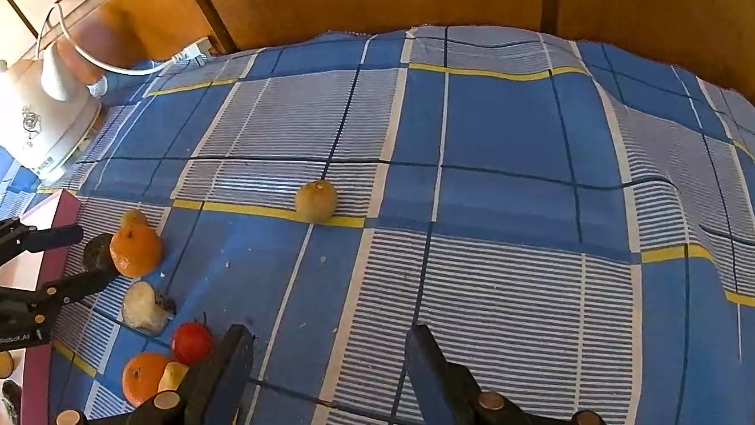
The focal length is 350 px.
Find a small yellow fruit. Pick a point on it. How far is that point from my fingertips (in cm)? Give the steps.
Where the fingertips would meet: at (331, 335), depth ≈ 12.9 cm
Small yellow fruit: at (318, 198), depth ≈ 21.4 cm
Ahead = object depth - fingertip depth = 21.4 - 12.9 = 8.5 cm
Right of the fingertips ≈ -0.7 cm
Down from the fingertips ≈ -6.1 cm
Total distance = √(ahead² + right² + down²) = √(8.5² + (-0.7)² + (-6.1)²) = 10.5 cm
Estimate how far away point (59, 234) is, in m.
0.23
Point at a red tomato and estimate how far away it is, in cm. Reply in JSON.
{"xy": [191, 345], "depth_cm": 18.8}
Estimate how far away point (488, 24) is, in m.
0.29
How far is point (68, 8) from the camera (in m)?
0.34
